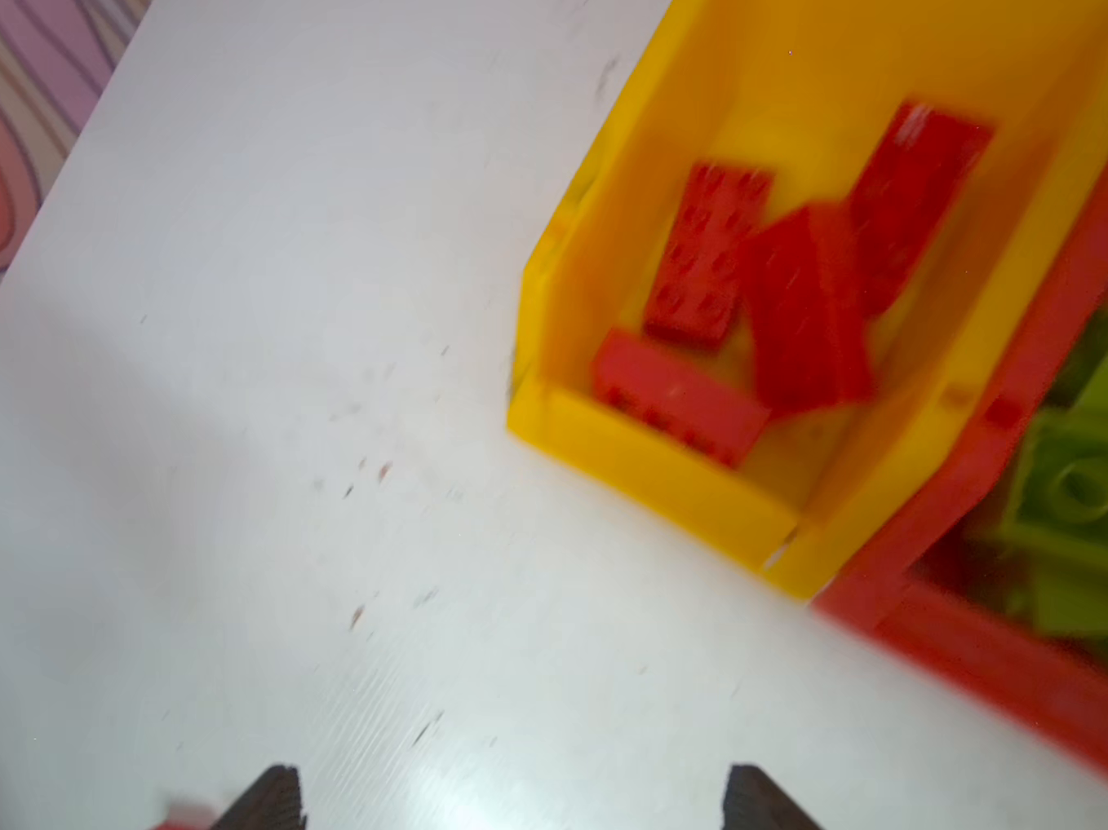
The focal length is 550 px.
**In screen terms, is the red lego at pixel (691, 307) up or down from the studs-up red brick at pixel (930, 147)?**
down

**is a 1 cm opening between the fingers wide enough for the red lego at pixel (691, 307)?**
nope

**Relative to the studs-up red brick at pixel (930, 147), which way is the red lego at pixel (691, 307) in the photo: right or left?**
left

